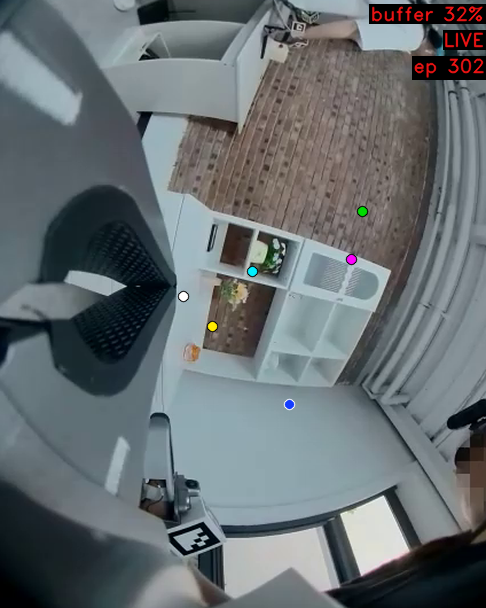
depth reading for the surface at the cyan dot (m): 1.027
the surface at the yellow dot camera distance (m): 1.388
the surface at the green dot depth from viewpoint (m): 1.017
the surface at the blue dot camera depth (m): 1.491
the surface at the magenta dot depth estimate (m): 0.855
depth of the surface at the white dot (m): 0.741
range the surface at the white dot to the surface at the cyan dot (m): 0.457
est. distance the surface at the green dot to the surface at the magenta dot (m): 0.547
